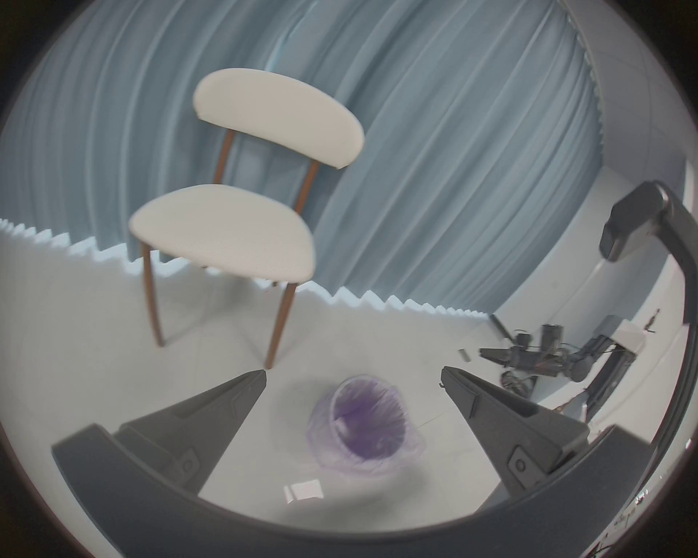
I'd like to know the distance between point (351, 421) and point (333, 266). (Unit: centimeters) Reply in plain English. The actual distance between point (351, 421) and point (333, 266) is close to 67.5 cm.
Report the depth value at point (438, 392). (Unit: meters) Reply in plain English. Along the camera's viewing axis, point (438, 392) is 0.862 m out.
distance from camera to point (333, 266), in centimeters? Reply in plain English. The distance from the camera to point (333, 266) is 93.7 cm.
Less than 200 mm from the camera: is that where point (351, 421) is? no
